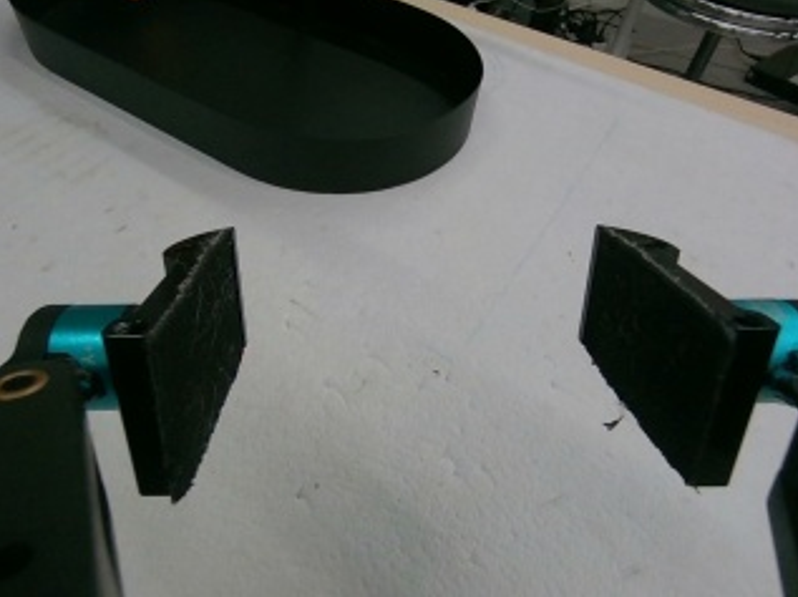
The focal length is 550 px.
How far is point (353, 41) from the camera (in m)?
0.35
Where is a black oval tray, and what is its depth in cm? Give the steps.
Location: (315, 86)
Edge pixels: (94, 91), (477, 91)
Apparent size = 477 - 94 = 383 px
Physical size: about 20.4 cm
Distance from the camera = focal length * physical size / apparent size = 550 * 20.4 / 383 = 29.3 cm
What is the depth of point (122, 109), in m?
0.29
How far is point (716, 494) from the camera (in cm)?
17.0
